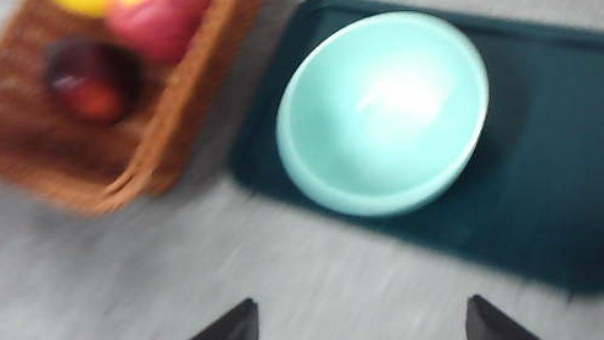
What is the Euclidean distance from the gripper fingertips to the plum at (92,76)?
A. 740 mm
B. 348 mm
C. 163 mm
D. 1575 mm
B
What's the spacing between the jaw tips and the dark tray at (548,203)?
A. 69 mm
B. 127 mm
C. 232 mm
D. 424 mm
C
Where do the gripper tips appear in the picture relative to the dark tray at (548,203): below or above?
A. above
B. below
B
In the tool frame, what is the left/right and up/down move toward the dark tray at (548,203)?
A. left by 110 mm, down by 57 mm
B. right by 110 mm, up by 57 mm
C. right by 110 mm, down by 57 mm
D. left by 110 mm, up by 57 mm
C
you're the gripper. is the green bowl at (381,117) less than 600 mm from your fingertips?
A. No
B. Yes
B
